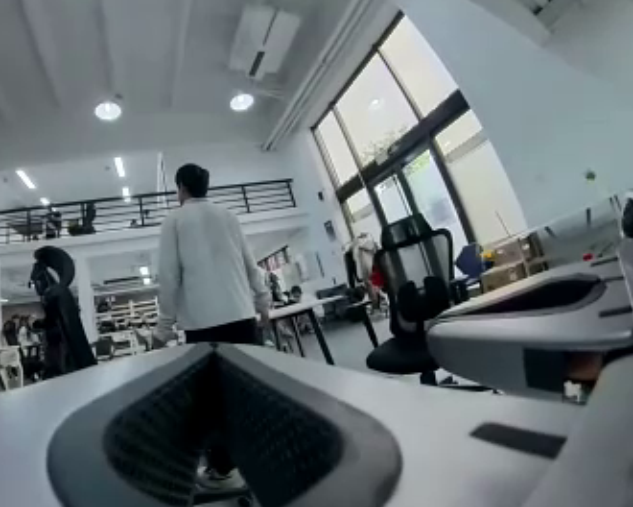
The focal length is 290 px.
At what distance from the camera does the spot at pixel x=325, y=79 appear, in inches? 203.7 inches
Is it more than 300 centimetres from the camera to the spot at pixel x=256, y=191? Yes
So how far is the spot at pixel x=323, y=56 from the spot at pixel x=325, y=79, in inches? 20.5 inches
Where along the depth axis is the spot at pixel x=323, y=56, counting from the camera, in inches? 184.6 inches
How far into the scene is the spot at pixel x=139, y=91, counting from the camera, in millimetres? 4723 millimetres
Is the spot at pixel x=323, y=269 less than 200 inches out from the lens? No
